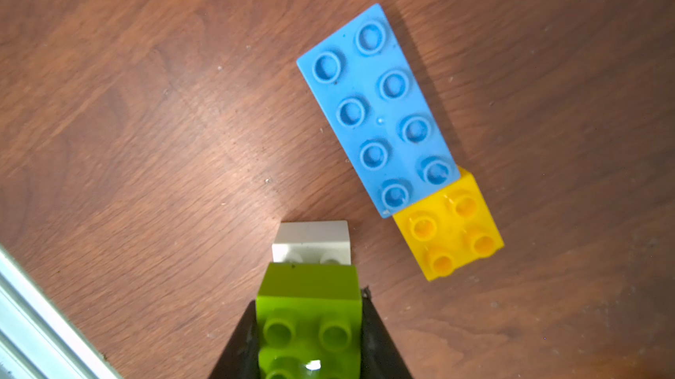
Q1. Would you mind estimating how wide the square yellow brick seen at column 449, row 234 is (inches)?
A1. The square yellow brick seen at column 449, row 234 is approximately 1.2 inches in width.

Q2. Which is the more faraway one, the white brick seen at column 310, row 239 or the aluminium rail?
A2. Ranking the white brick seen at column 310, row 239 and the aluminium rail by depth, the farther comes out as the aluminium rail.

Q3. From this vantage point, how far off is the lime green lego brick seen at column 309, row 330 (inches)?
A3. From the lens, the lime green lego brick seen at column 309, row 330 is about 3.2 inches away.

